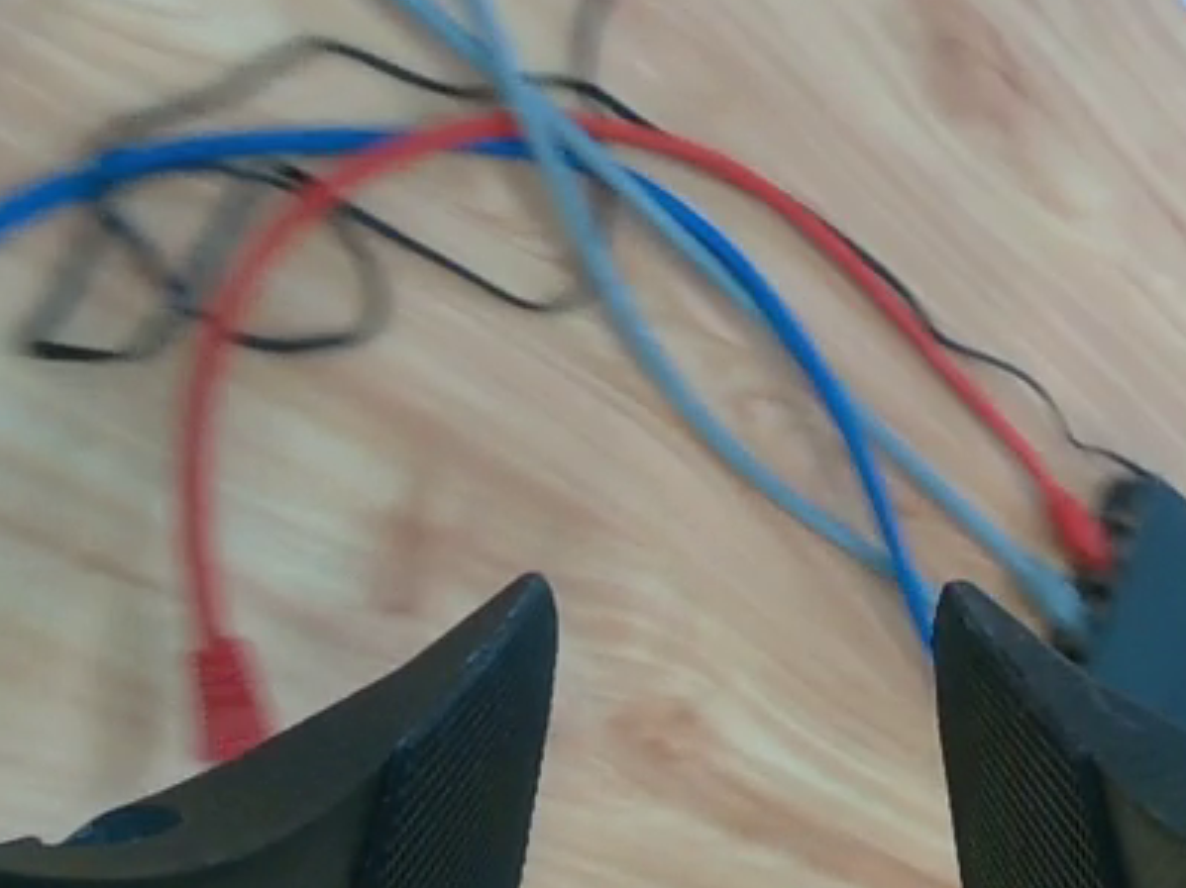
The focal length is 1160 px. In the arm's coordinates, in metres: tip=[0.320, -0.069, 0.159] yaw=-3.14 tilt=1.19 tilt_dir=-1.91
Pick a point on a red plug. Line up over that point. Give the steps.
Red plug: pixel (233, 717)
Spot straight below the gripper: (314, 651)
Gap right in the picture ≈ -0.022 m
Gap up in the picture ≈ -0.014 m
Picture right, in the arm's axes = (cos(yaw), sin(yaw)) = (cos(-3.14), sin(-3.14)) = (-1.000, -0.002)
Picture up, in the arm's axes = (-sin(yaw), cos(yaw)) = (0.002, -1.000)
Move = gap right × picture right + gap up × picture up = -0.022 × (-1.000, -0.002) + (-0.014) × (0.002, -1.000) = (0.022, 0.014) m
Target = tip + move = (0.320, -0.069) + (0.022, 0.014) = (0.342, -0.055) m
Distance to move = √(0.022² + 0.014²) = 0.026 m
Lined up before moving (within 0.02 m)? 0.026 ≥ 0.02, so no
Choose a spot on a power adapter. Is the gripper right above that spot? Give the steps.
Power adapter: pixel (1178, 622)
Spot straight below the gripper: (314, 651)
Gap right in the picture ≈ 0.316 m
Gap up in the picture ≈ 0.022 m
Picture right, in the arm's axes = (cos(yaw), sin(yaw)) = (cos(-3.14), sin(-3.14)) = (-1.000, -0.002)
Picture up, in the arm's axes = (-sin(yaw), cos(yaw)) = (0.002, -1.000)
Move = gap right × picture right + gap up × picture up = 0.316 × (-1.000, -0.002) + 0.022 × (0.002, -1.000) = (-0.316, -0.023) m
Target = tip + move = (0.320, -0.069) + (-0.316, -0.023) = (0.004, -0.092) m
Distance to move = √((-0.316)² + (-0.023)²) = 0.317 m
Lined up (within 0.02 m)? 0.317 ≥ 0.02, so no
